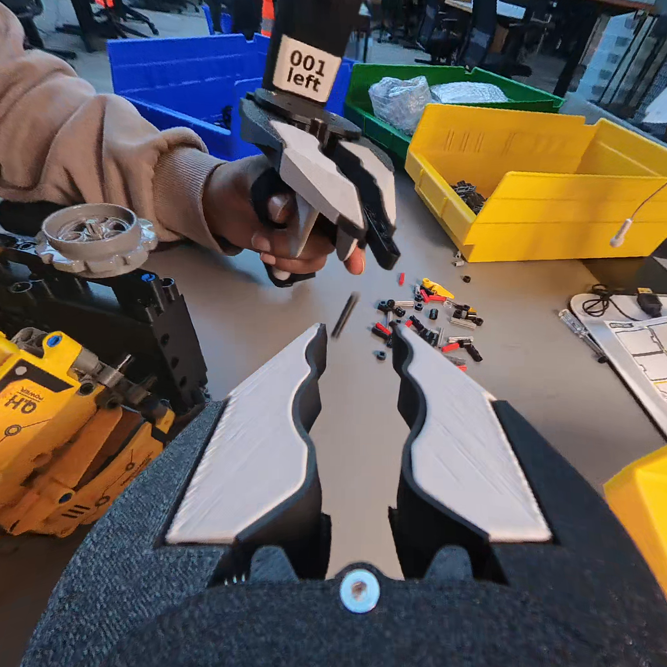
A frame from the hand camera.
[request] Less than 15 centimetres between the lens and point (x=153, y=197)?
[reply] No.
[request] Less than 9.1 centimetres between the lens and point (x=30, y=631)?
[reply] No.
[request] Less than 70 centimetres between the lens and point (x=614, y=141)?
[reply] Yes.
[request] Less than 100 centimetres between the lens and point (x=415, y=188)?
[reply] Yes.
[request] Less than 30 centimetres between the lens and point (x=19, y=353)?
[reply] Yes.
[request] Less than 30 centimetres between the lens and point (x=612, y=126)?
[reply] No.
